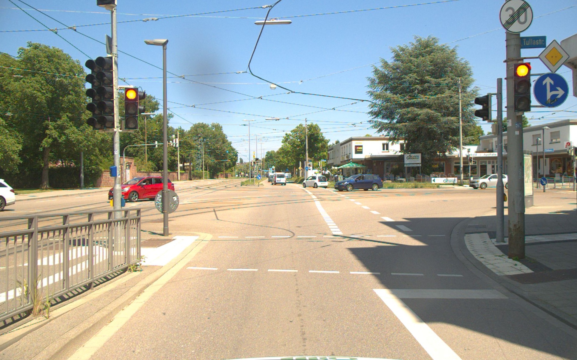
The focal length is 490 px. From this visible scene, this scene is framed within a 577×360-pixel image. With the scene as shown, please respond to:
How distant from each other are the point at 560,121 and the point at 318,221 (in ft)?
172

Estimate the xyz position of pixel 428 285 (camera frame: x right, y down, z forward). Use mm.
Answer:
(1917, 1471, 6897)

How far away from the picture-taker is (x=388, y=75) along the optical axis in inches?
2585

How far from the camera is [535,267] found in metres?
7.91

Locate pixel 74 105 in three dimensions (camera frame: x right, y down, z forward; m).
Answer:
(-22.35, -6.95, 49.60)

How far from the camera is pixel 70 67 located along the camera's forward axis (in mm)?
49396

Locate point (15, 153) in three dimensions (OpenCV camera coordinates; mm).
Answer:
(-22455, -1820, 39214)

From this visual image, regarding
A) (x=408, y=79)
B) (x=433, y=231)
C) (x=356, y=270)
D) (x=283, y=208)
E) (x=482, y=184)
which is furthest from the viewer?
(x=408, y=79)

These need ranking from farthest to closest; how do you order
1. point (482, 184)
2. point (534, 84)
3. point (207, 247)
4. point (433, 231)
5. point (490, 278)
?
point (482, 184) → point (433, 231) → point (207, 247) → point (534, 84) → point (490, 278)

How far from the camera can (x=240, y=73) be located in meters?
20.3

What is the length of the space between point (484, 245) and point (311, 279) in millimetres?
4850

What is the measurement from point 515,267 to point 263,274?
13.6 ft

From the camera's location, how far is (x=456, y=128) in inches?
2562

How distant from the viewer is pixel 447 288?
6778mm

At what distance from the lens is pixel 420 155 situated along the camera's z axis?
2481 inches

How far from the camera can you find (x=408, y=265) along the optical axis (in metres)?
8.47

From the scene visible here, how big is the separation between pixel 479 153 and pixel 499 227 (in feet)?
210

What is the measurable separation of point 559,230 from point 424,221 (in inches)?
169

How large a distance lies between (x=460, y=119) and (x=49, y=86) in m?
43.6

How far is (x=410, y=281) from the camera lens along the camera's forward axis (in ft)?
23.8

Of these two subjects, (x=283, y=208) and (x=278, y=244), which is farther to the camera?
(x=283, y=208)

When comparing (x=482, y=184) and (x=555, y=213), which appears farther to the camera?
(x=482, y=184)
